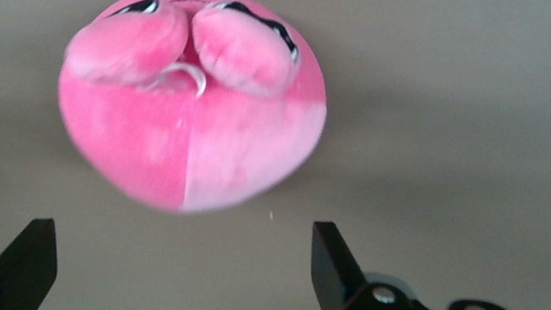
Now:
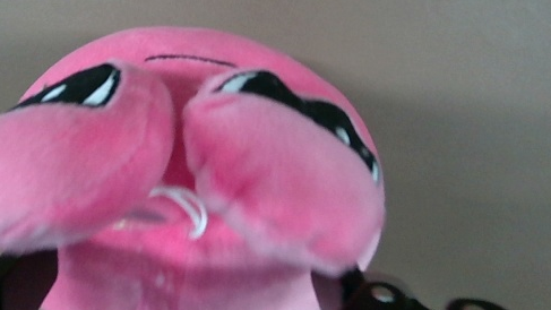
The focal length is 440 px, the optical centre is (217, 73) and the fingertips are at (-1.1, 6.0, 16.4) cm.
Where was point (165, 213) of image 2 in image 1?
[182, 84]
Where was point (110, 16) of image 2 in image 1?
out of view
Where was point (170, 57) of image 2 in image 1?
[182, 0]
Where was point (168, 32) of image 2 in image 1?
out of view
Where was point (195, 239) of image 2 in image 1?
[199, 97]
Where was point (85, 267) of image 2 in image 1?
[134, 123]
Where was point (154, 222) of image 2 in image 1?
[175, 90]
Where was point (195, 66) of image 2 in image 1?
[198, 4]
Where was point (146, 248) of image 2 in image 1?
[171, 106]
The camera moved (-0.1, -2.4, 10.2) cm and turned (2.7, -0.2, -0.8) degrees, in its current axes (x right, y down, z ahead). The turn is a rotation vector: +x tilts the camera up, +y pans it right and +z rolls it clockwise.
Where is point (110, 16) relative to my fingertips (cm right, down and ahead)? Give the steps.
In image 1: out of view, so can't triangulate
Estimated depth ≈ 27.5 cm
Right of the camera = (x - centre x) · depth / focal length = (110 - 217) · 27.5 / 440 = -6.7 cm
Down from the camera = (y - centre y) · depth / focal length = (16 - 73) · 27.5 / 440 = -3.6 cm
Offset = (right, down, depth) - fingertips = (-6.7, -3.6, 27.5) - (-1.1, 6.0, 16.4) = (-5.6, -9.6, 11.1) cm
If I closed now, would that point be between the fingertips? no
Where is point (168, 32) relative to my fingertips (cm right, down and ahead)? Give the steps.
In image 1: out of view, so can't triangulate
Estimated depth ≈ 19.0 cm
Right of the camera = (x - centre x) · depth / focal length = (168 - 217) · 19.0 / 440 = -2.1 cm
Down from the camera = (y - centre y) · depth / focal length = (32 - 73) · 19.0 / 440 = -1.8 cm
Offset = (right, down, depth) - fingertips = (-2.1, -1.8, 19.0) - (-1.1, 6.0, 16.4) = (-1.0, -7.8, 2.6) cm
If I closed now, would that point be between the fingertips? no
